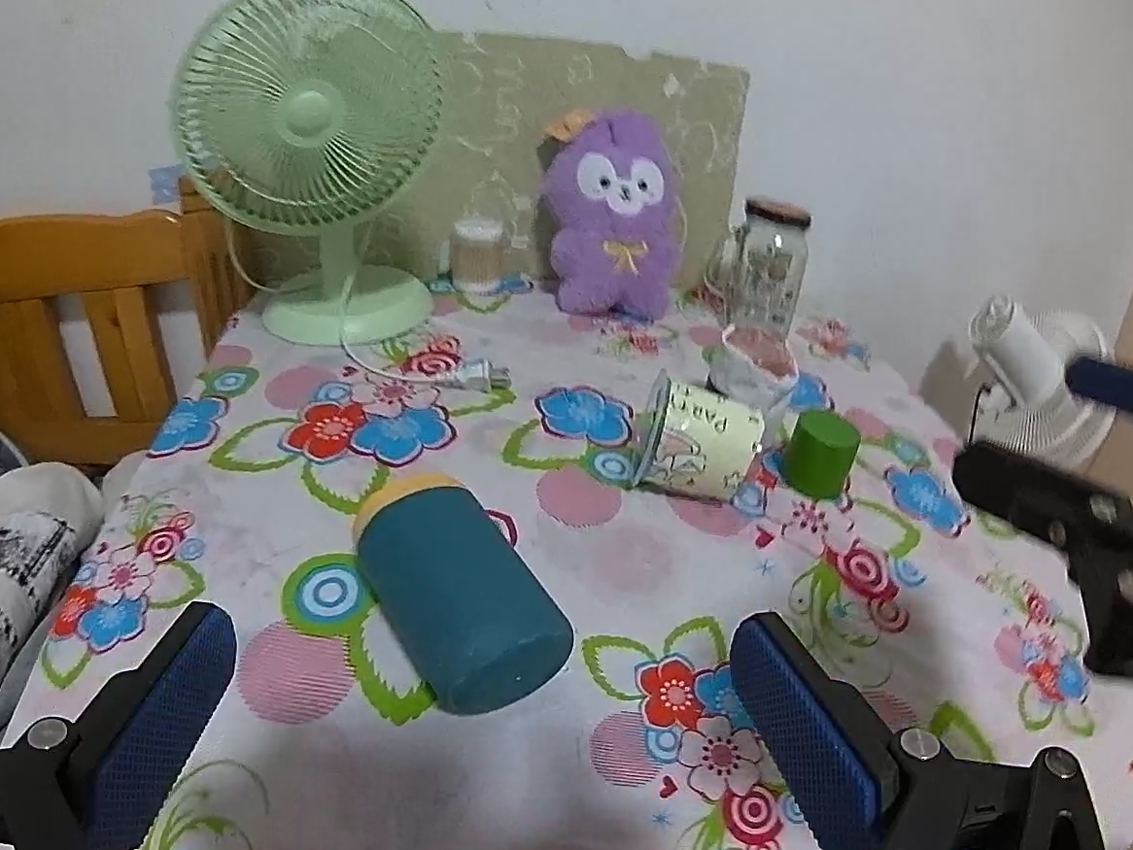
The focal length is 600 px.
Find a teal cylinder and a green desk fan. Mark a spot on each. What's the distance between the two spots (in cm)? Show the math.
Teal cylinder: at (470, 615), depth: about 23.1 cm
Green desk fan: at (308, 93), depth: about 36.2 cm
Gap in the image plane: about 33.6 cm
Depth gap = 36.2 - 23.1 = 13.1 cm
Total distance = sqrt(gap in the image plane^2 + depth gap^2) = sqrt(33.6^2 + 13.1^2) = 36.1 cm
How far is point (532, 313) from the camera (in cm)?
60.0
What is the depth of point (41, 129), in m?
0.508
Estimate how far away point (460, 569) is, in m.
0.247
